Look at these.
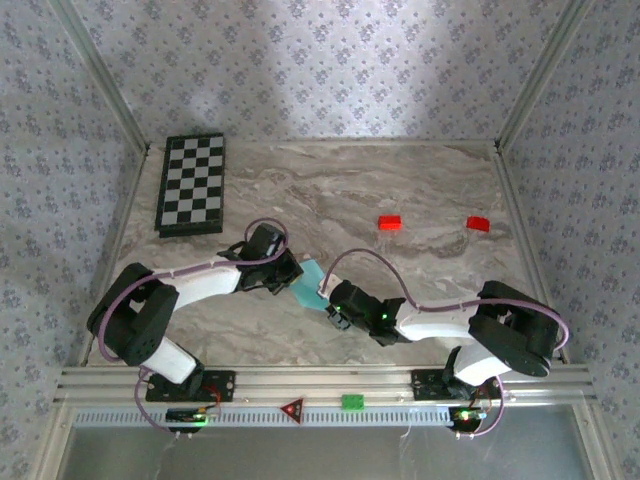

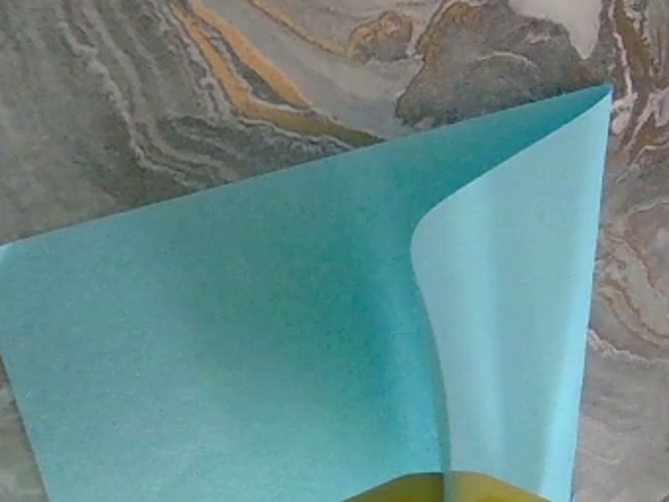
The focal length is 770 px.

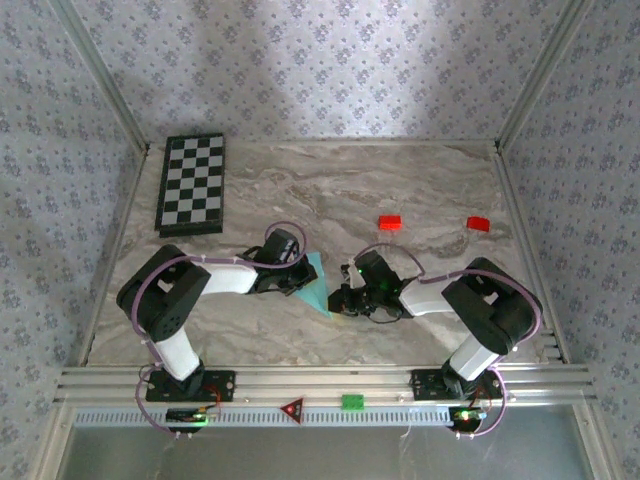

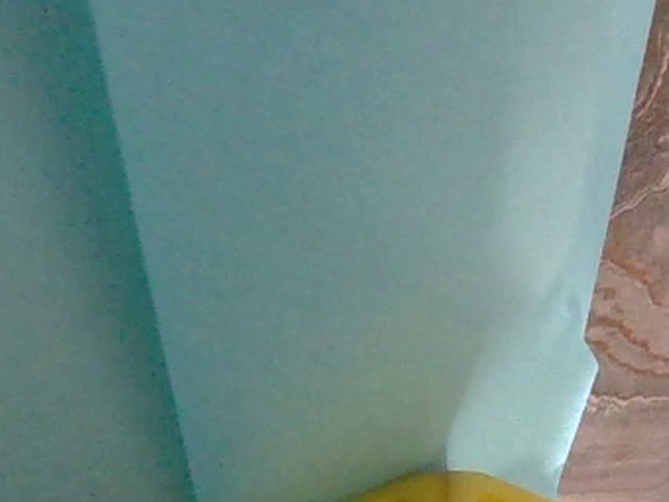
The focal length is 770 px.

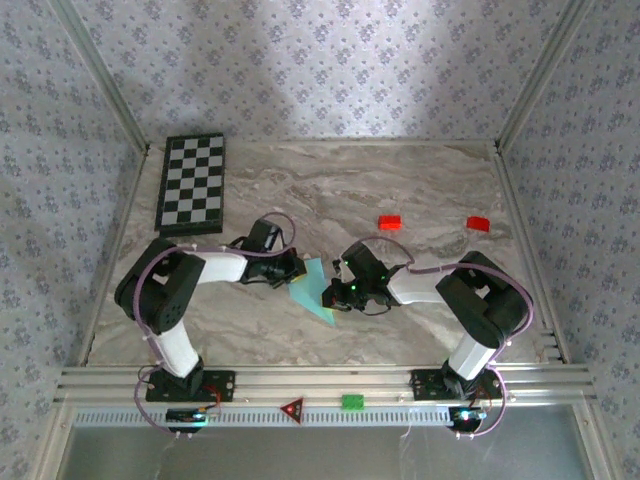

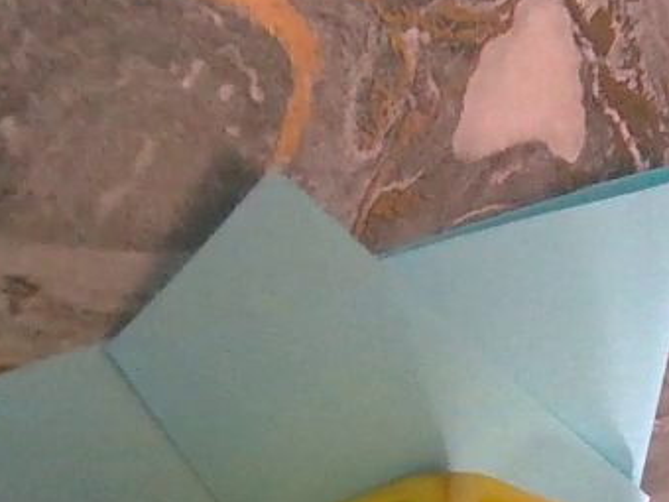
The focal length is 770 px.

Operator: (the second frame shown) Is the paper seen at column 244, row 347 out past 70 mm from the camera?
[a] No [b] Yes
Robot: [b]
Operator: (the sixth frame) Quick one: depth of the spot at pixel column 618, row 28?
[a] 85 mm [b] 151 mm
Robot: [a]
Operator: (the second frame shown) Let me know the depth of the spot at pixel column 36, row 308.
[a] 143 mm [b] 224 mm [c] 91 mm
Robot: [c]
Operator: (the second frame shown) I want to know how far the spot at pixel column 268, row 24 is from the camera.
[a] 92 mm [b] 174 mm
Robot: [a]
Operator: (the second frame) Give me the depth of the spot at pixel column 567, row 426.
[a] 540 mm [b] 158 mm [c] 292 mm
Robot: [b]
